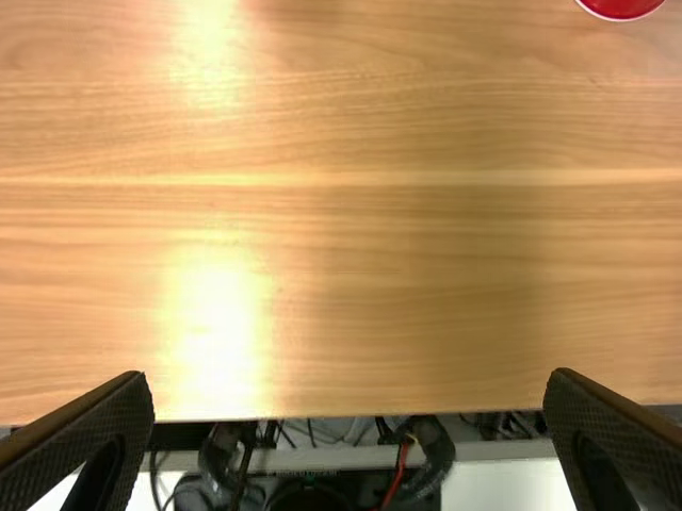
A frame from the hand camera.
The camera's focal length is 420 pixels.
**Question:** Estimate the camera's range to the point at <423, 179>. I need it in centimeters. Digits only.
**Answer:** 31.9

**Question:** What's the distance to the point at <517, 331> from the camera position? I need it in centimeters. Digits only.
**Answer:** 32.7

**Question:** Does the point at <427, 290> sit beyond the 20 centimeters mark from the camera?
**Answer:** Yep.

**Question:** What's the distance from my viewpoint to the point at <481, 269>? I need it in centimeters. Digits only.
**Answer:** 32.3

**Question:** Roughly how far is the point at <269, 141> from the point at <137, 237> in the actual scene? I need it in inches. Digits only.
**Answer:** 4.7

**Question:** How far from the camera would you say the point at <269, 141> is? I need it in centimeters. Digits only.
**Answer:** 31.1

